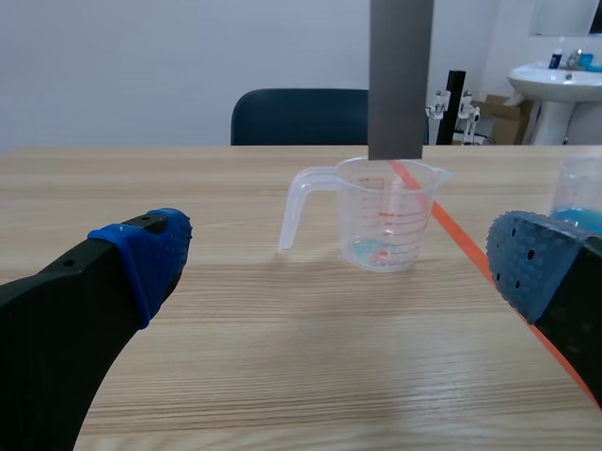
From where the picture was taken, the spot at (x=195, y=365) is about 246 millimetres away.
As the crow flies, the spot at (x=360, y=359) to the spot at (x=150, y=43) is 994 millimetres.
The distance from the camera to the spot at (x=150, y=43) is 940 millimetres.
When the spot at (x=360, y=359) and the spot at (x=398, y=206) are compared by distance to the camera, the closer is the spot at (x=360, y=359).
